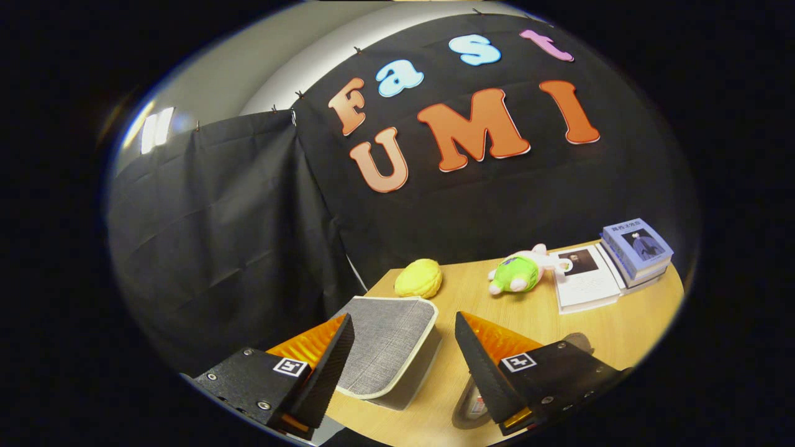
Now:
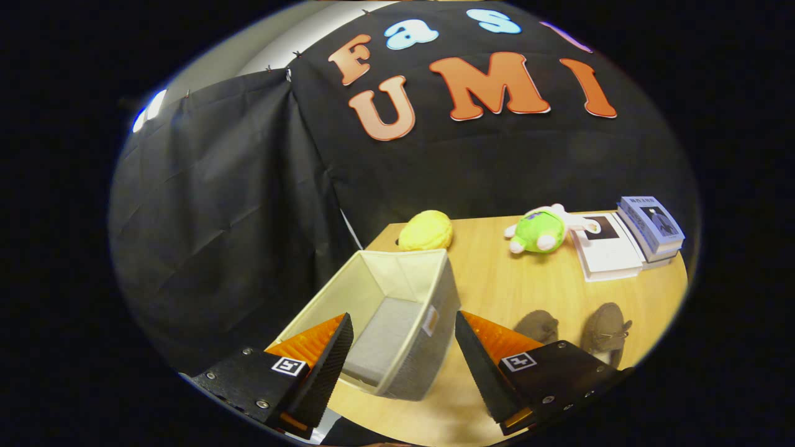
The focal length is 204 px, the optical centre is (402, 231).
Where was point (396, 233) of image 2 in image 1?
[394, 278]
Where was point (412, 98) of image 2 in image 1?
[404, 150]
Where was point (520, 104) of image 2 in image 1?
[501, 148]
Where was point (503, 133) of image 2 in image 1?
[487, 179]
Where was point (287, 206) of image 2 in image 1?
[297, 250]
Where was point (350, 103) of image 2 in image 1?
[351, 154]
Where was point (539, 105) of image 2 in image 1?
[519, 145]
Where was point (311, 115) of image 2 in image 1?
[317, 164]
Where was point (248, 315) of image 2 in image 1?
[259, 344]
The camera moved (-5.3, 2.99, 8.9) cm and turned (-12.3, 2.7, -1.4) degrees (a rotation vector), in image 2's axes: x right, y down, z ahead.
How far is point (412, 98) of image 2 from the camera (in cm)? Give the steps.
Match in image 1: (404, 150)
Lens distortion: too large to triangulate
Estimated depth ~ 61.3 cm
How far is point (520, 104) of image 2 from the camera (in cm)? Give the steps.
Match in image 1: (501, 148)
Lens distortion: too large to triangulate
Estimated depth ~ 45.9 cm
